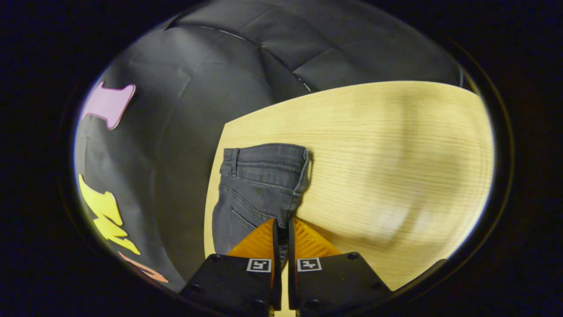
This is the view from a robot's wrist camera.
Question: How far is the point at x=304, y=113 from where the picture was taken in cm?
Answer: 15.4

Question: Am I right that the wooden table at x=378, y=149 is closer to the camera than the point at x=255, y=118, or not? True or false?
Answer: True

Question: Can you tell me whether the point at x=366, y=149 or the point at x=385, y=226 is closer to the camera?
Answer: point at x=385, y=226

Question: what depth is the point at x=327, y=237 at
(in cm)
Answer: 10.6

Question: I want the one farther from the camera, the point at x=175, y=120 or the point at x=358, y=184.
Answer: point at x=175, y=120

Question: Tell me how far it is between the point at x=358, y=184 and the point at x=327, y=237. (in cm)
Answer: 6.1

